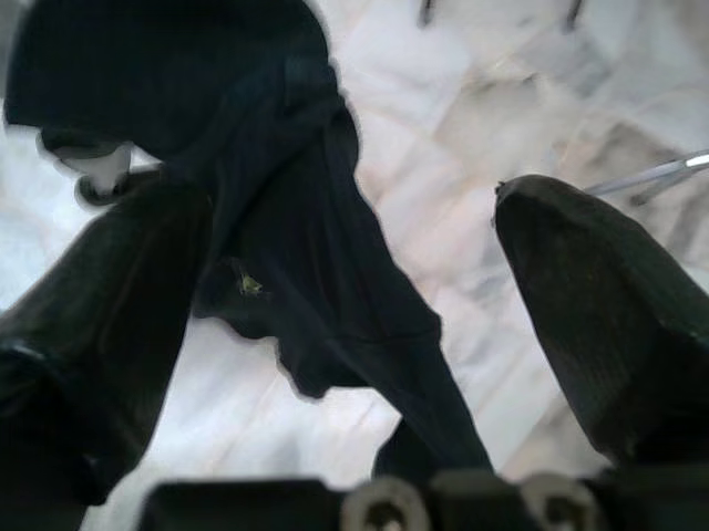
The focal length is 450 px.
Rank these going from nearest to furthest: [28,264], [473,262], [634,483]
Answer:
[634,483] → [28,264] → [473,262]

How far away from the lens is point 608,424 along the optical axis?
0.070 meters

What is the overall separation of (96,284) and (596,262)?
0.072m

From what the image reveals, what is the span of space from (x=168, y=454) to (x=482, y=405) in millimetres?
599

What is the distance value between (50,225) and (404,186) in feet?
2.222

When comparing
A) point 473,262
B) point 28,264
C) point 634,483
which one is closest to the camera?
point 634,483

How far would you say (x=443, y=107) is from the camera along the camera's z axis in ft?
3.263

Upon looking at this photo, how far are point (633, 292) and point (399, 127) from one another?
3.120 feet

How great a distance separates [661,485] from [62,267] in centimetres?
8.4

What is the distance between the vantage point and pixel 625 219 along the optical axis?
74mm

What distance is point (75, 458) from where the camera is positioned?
0.221 ft

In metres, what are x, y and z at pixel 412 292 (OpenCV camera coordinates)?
(0.021, 0.012, 0.166)

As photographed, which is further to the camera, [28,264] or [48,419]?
[28,264]

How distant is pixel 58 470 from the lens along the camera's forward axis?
0.065m

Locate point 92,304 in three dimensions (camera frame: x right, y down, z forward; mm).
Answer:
(-36, 6, 61)

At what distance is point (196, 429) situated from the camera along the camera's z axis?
2.619 ft

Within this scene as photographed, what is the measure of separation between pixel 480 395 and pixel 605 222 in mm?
911

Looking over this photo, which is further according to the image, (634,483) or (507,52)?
(507,52)

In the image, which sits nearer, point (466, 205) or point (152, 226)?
point (152, 226)

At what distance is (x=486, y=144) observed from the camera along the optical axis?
3.286ft

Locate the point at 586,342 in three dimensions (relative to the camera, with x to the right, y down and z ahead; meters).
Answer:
(0.037, 0.013, 0.071)

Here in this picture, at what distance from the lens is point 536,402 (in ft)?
3.063

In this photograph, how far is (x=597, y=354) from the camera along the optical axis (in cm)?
6.9
